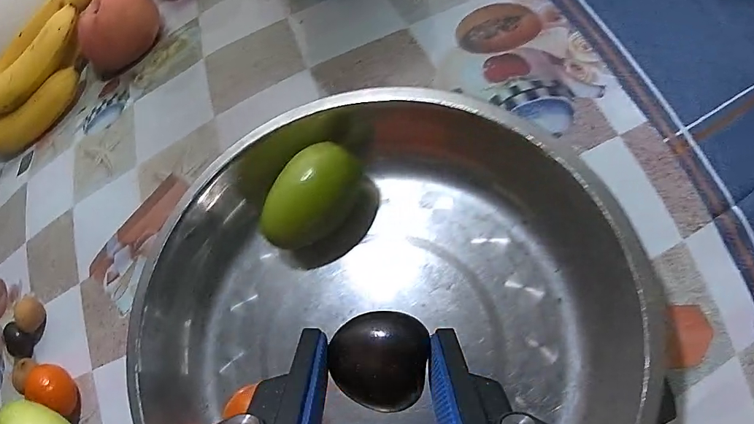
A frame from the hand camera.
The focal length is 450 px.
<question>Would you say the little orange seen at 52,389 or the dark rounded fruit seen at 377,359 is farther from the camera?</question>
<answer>the little orange</answer>
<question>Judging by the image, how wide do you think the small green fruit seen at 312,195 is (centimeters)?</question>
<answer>4 cm</answer>
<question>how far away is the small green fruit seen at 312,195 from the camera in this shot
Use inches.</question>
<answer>8 in</answer>
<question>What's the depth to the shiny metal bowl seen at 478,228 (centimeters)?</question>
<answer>20 cm</answer>
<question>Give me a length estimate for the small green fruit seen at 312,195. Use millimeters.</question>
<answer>54 mm</answer>
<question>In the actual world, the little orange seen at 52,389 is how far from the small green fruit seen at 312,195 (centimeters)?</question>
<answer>20 cm</answer>
